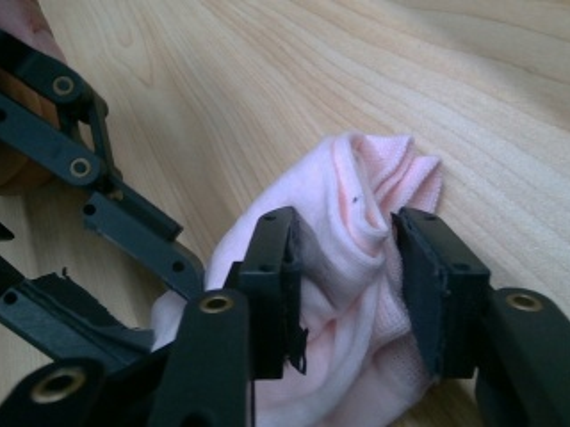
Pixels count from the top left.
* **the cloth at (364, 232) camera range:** 0.082 meters.
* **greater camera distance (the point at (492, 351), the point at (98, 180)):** The point at (98, 180).
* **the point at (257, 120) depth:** 0.160 meters.
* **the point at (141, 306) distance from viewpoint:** 0.142 meters.
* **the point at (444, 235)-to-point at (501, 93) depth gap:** 0.045 meters.
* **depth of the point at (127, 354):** 0.103 meters.
